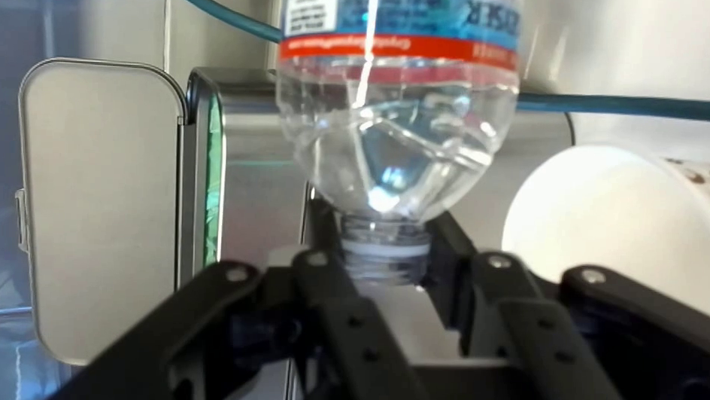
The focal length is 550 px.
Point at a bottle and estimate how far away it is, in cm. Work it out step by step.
Position in the image: (398, 87)
Edges: (279, 77), (517, 95)
Size in pixels = sqrt((517 - 279)**2 + (95 - 77)**2) = 239 px
True size ~ 6.3 cm
Distance = focal length * true size / size in pixels = 550 * 6.3 / 239 = 14.5 cm
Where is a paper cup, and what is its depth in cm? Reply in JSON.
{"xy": [635, 213], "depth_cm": 16.7}
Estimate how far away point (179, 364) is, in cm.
9.4
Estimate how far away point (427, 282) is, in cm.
15.5
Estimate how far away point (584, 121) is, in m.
0.312
